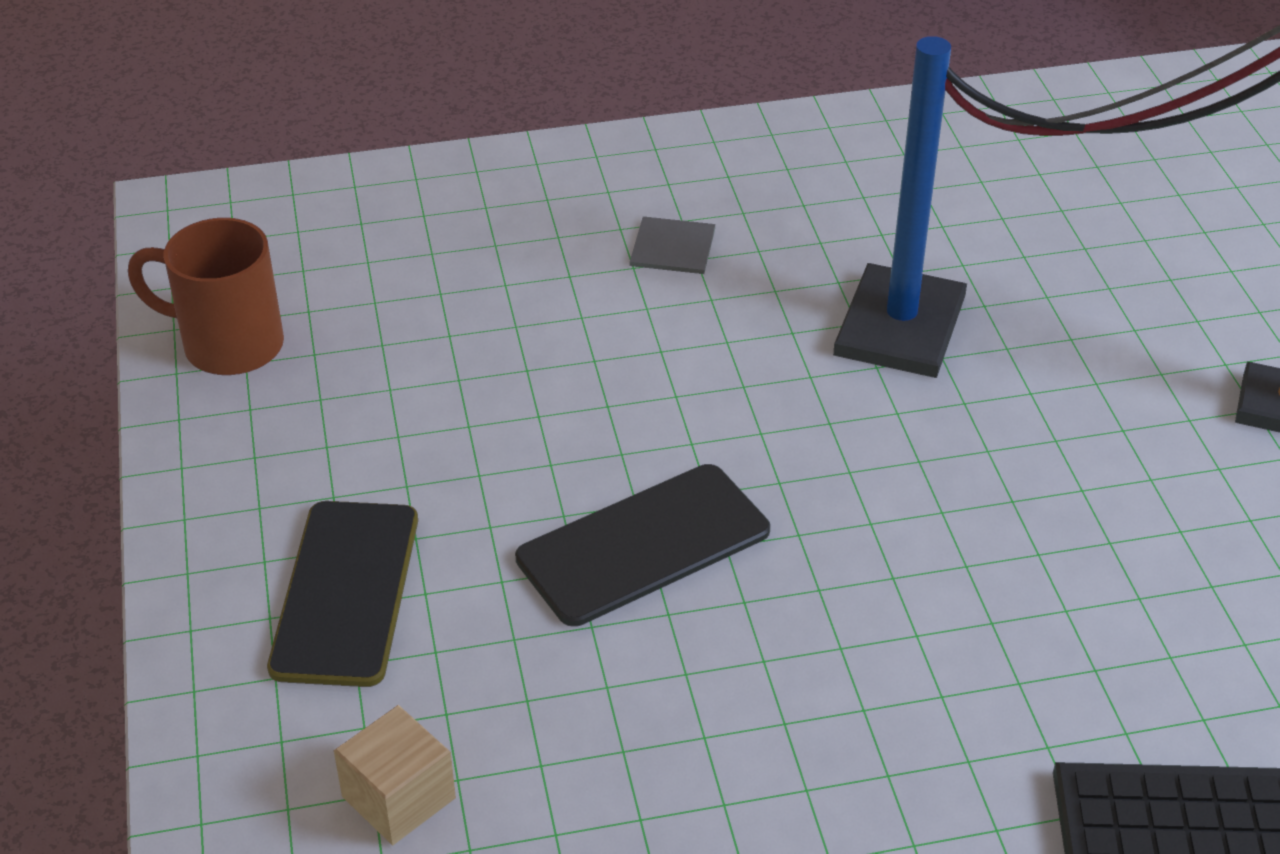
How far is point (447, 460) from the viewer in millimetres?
1278

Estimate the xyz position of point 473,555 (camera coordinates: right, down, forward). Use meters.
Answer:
(-0.105, 0.081, 1.216)

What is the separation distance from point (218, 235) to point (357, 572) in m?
0.290

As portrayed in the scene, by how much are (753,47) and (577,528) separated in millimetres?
1661

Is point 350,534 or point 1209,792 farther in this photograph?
point 350,534

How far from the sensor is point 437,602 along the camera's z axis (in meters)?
1.188

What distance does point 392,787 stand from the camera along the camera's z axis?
1.032 metres

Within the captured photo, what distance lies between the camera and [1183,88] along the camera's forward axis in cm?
159.4

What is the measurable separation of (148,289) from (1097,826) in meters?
0.736

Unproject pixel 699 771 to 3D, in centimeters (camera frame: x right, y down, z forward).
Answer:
(3.4, 19.6, 109.5)

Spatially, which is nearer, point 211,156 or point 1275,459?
point 1275,459

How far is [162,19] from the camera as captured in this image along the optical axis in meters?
2.812

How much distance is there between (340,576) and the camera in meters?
1.192

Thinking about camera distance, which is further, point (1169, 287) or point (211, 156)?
point (211, 156)

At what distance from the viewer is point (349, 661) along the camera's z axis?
1143 mm

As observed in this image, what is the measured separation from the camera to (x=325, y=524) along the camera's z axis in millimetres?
1224

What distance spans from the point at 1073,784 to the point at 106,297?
1.601 meters
